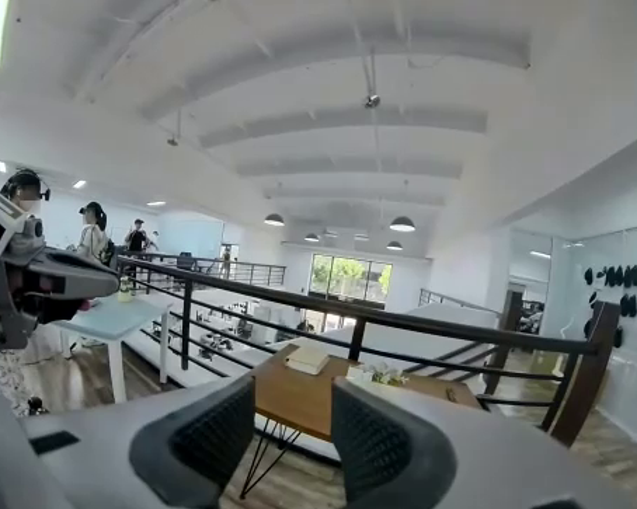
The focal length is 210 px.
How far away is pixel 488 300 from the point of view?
2.944m

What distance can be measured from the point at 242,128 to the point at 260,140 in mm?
494

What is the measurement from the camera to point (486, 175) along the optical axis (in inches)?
116.58

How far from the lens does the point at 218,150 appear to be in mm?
4586

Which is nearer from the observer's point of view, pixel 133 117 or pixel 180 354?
pixel 180 354

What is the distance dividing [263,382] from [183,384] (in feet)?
3.987

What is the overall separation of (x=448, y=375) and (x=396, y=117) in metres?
3.766

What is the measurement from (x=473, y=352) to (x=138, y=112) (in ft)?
21.111

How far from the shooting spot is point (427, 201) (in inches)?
212.81

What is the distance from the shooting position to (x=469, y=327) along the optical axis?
3.164 ft

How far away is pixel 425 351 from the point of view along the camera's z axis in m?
2.238

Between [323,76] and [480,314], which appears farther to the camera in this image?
[323,76]

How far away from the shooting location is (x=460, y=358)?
6.977 ft

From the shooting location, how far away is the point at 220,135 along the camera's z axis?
402.9cm

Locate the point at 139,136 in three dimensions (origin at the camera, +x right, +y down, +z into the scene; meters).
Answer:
(-3.572, -2.516, 3.206)

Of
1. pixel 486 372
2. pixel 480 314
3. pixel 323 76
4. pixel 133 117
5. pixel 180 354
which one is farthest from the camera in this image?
pixel 133 117

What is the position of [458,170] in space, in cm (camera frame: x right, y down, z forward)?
(304.1, -185.1, 411.4)

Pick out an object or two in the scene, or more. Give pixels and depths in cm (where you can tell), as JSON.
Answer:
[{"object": "table", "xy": [465, 389]}, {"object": "notebook", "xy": [309, 358], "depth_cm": 92.1}]
